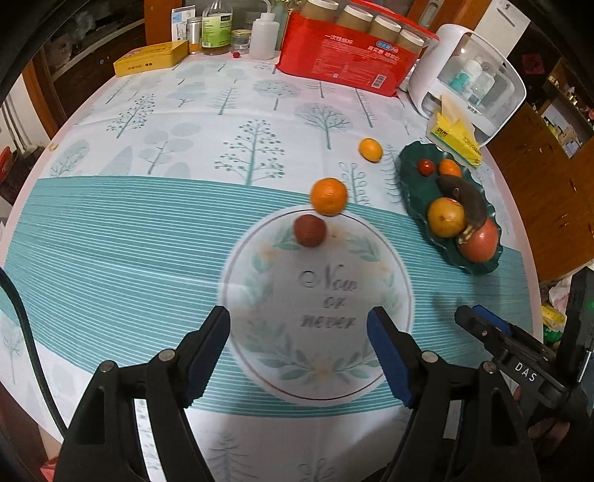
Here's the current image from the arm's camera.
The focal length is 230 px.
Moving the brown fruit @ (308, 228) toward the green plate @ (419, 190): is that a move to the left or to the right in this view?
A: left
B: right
B

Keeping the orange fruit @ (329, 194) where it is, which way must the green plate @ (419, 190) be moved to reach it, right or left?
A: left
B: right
A

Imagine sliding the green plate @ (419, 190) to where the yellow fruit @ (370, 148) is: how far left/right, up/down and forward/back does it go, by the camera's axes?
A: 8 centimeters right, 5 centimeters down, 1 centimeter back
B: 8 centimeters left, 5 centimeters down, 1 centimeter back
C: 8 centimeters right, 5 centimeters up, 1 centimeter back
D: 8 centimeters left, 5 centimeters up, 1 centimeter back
D

